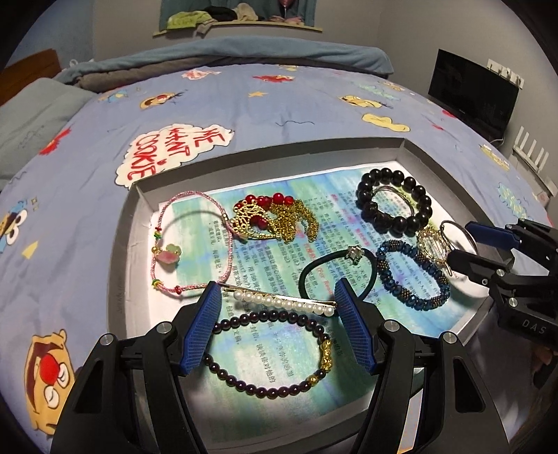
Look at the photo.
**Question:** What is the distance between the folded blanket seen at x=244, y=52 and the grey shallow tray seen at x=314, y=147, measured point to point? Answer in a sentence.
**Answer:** The Euclidean distance from the folded blanket seen at x=244, y=52 to the grey shallow tray seen at x=314, y=147 measures 92.6 cm.

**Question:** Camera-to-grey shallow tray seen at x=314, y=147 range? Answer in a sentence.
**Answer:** The distance from the camera to the grey shallow tray seen at x=314, y=147 is 18.7 cm.

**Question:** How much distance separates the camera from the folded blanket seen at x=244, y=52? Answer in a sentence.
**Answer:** Seen from the camera, the folded blanket seen at x=244, y=52 lies at a depth of 72.2 cm.

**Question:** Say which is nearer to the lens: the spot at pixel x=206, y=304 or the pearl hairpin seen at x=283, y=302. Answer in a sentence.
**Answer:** Between the spot at pixel x=206, y=304 and the pearl hairpin seen at x=283, y=302, the one closer to the camera is the spot at pixel x=206, y=304.

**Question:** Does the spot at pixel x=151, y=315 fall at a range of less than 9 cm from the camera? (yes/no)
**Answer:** No.

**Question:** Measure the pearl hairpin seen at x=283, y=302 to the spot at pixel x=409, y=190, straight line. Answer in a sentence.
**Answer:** The segment joining the pearl hairpin seen at x=283, y=302 and the spot at pixel x=409, y=190 has a length of 17.9 cm.

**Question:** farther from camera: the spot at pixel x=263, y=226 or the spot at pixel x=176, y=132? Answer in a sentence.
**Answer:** For the spot at pixel x=263, y=226 versus the spot at pixel x=176, y=132, the deeper object is the spot at pixel x=176, y=132.

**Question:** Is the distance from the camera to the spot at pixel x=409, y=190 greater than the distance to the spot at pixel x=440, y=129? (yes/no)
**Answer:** No.

